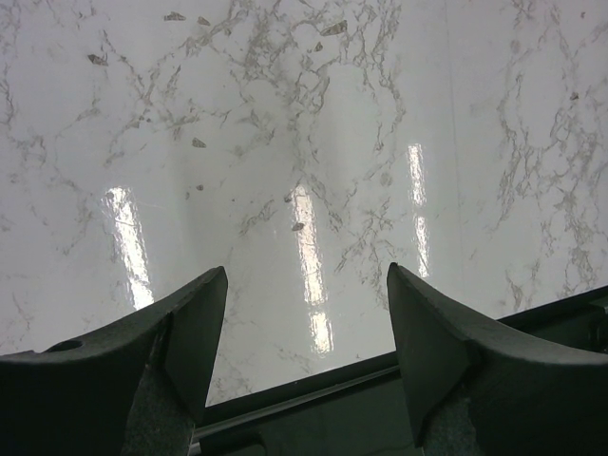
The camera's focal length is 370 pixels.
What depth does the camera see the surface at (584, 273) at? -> 43.9 cm
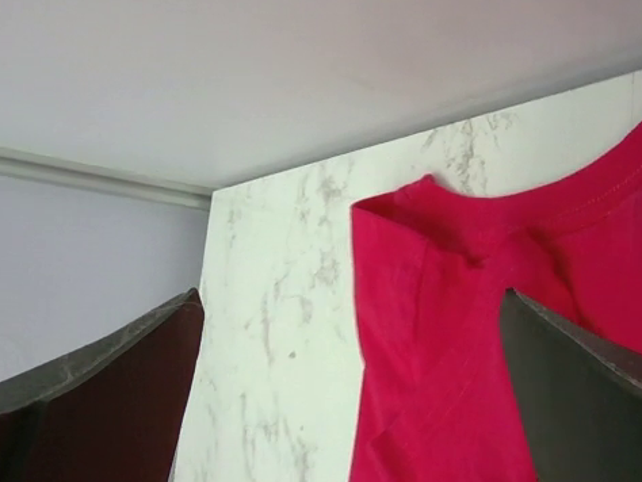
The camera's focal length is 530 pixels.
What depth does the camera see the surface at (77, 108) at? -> 43.9 cm
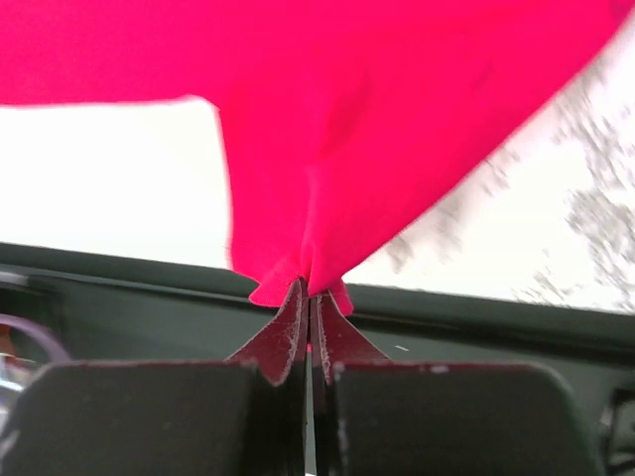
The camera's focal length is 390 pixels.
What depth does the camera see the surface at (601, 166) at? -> 18.3 cm
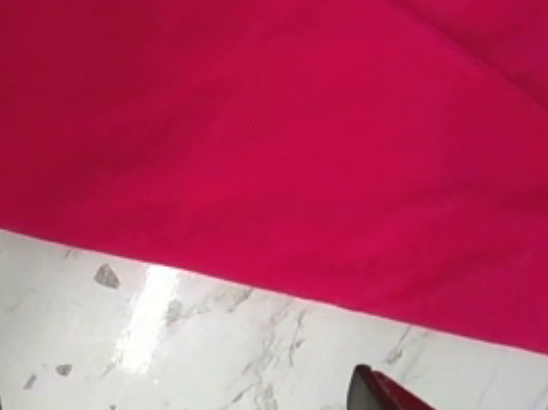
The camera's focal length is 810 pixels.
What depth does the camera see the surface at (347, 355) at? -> 33.5 cm
